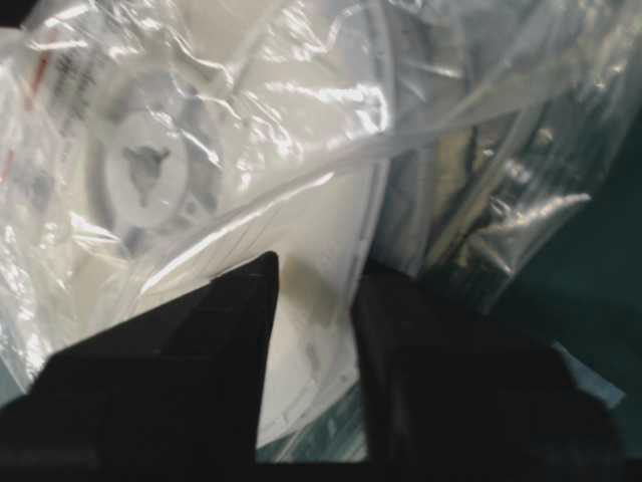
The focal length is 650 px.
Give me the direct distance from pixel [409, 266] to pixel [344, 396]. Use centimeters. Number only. 4.1
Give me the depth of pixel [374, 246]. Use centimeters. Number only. 17.1
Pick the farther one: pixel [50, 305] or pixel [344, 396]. pixel [50, 305]
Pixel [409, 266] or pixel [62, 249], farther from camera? pixel [62, 249]
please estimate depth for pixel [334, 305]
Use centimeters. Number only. 17.4
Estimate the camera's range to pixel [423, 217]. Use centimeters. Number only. 16.6
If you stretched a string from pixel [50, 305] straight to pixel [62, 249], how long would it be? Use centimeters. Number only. 2.3
